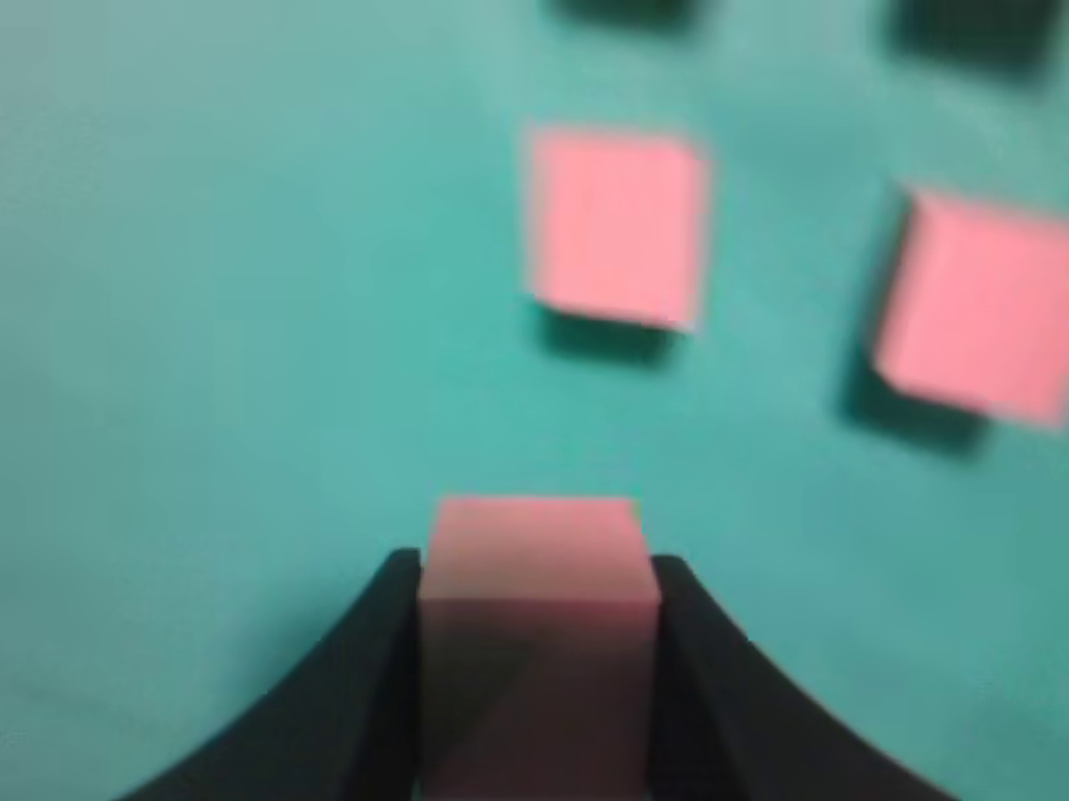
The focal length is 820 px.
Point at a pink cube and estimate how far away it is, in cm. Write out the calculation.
Position in the image: (540, 596)
Edges: (423, 649), (653, 649)
Size in pixels = 653 - 423 = 230 px
Physical size ~ 2.7 cm
Depth = focal length * physical size / size in pixels = 820 * 2.7 / 230 = 9.6 cm
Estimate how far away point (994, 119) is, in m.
0.16
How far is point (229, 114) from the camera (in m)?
0.20
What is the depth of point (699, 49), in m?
0.17
